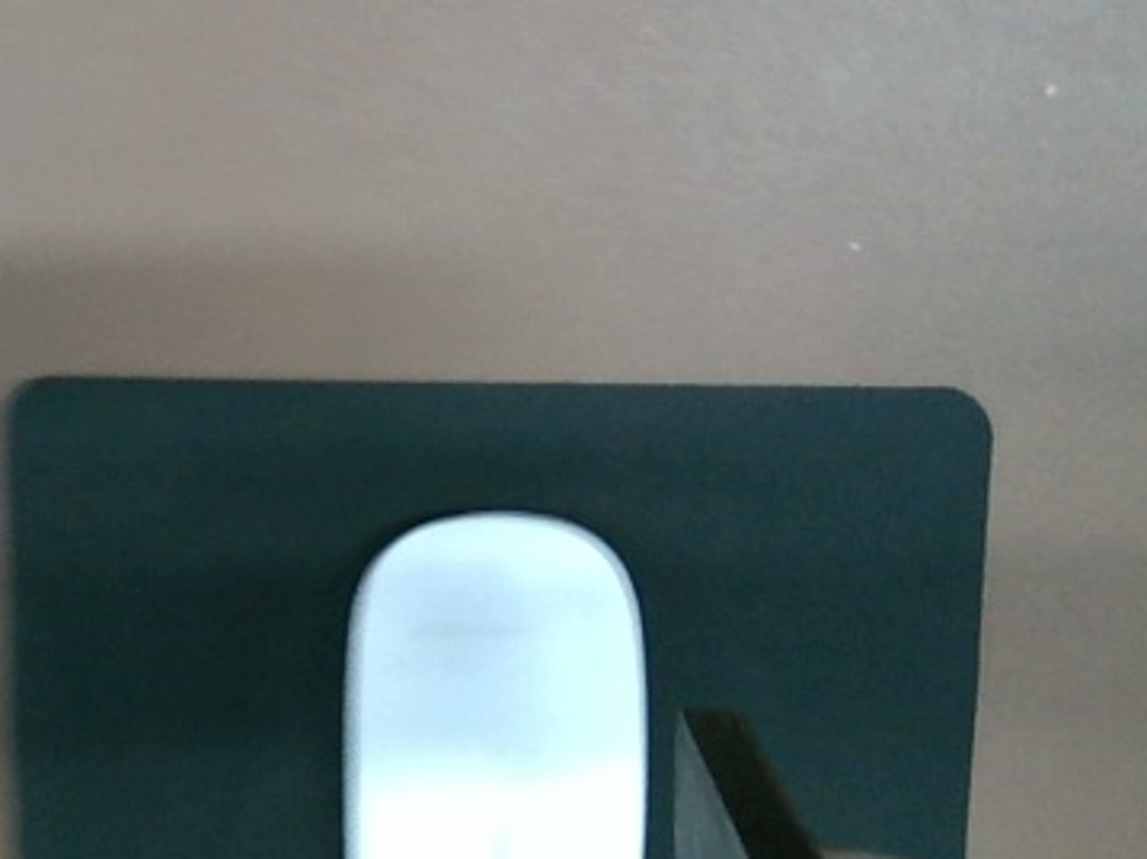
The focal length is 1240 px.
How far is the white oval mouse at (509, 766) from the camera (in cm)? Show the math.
True span ≈ 6.0 cm
Endpoints: (346, 766), (643, 766)
Span in pixels = 643 - 346 = 297 px
Distance from the camera = focal length × true span / span in pixels = 1240 × 6.0 / 297 = 25.1 cm
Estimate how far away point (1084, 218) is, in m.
0.253
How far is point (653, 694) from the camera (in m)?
0.265
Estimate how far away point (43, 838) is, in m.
0.269
